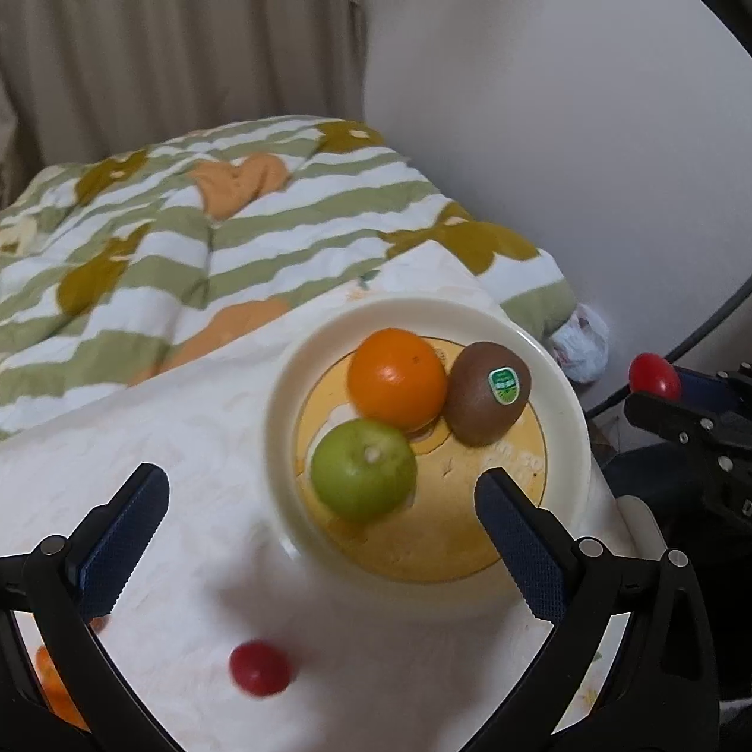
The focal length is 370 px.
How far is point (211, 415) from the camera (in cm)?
22.9
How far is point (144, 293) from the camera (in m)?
0.447
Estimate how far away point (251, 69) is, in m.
0.901
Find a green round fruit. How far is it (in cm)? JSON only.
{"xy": [363, 467], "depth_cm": 15.7}
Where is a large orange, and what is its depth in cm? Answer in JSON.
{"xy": [397, 382], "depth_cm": 18.3}
